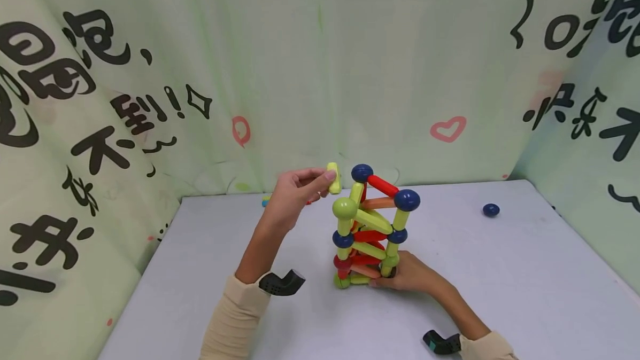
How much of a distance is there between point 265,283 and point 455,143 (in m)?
0.589

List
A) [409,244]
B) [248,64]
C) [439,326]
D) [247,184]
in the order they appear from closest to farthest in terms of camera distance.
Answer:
[439,326] < [248,64] < [409,244] < [247,184]

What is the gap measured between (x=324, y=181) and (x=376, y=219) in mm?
101

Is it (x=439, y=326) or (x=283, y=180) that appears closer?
(x=283, y=180)

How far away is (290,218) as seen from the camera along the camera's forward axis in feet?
1.202

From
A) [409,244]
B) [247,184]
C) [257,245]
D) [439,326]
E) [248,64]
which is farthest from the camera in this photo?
[247,184]

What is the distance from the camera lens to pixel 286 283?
0.367 m

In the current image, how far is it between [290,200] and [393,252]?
0.232m

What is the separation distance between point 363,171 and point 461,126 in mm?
383

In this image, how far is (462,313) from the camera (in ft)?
1.407

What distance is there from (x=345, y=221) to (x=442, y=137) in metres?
0.428

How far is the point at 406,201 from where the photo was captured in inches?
14.46

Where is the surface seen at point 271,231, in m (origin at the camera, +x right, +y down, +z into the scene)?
(-0.067, 0.079, 0.358)

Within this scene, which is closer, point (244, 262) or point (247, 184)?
point (244, 262)

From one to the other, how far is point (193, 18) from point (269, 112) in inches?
9.33

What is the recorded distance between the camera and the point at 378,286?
0.518 metres

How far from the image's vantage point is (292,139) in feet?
2.136

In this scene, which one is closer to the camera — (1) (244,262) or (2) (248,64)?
(1) (244,262)

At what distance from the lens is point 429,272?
47.8 cm

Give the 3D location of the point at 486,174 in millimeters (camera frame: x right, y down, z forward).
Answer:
(469, -16, 761)

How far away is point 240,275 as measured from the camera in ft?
1.202

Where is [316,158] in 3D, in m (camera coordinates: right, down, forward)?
(-0.010, -0.064, 0.692)

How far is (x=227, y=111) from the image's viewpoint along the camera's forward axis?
23.25 inches
